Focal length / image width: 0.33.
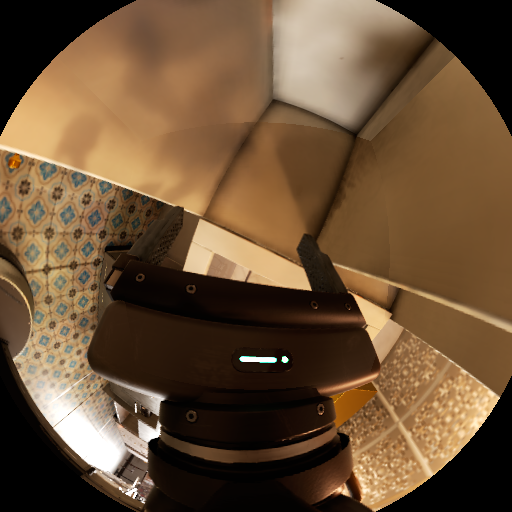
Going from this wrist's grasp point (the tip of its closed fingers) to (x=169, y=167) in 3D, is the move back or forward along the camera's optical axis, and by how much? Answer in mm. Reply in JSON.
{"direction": "forward", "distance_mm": 32}

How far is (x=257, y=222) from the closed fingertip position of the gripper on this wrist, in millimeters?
215

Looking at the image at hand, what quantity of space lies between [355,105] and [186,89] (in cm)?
35.9

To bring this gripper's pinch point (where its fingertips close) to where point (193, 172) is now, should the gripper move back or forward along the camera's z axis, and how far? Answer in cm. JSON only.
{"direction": "forward", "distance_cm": 9.0}

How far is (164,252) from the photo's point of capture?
0.343 ft

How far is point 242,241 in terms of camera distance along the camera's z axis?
1.125ft

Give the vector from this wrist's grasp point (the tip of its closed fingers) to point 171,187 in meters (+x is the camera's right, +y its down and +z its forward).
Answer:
(-0.110, -0.073, 0.059)

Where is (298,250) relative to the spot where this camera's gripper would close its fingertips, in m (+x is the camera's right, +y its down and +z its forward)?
(0.052, 0.019, 0.011)

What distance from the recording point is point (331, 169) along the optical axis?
0.338 meters

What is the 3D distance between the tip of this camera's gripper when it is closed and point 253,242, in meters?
0.198

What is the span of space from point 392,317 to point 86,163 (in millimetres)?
604

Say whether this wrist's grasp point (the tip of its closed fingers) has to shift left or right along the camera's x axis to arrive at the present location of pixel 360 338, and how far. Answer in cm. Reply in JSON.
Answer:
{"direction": "right", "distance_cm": 5.5}

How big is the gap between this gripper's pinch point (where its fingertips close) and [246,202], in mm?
228

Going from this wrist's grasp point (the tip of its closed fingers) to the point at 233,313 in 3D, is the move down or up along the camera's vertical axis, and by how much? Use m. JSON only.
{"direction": "down", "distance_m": 0.044}

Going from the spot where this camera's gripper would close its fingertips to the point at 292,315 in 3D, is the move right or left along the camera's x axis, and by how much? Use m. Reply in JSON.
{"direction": "right", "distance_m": 0.024}

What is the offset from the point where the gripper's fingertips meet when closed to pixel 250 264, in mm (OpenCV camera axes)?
(-1, 42, 201)

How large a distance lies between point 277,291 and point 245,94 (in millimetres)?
354

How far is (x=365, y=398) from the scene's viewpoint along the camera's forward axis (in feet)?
2.669

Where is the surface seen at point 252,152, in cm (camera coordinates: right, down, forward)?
(-0.8, -24.3, 34.9)

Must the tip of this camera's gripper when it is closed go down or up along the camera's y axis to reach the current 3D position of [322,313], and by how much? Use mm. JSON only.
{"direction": "down", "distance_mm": 49}
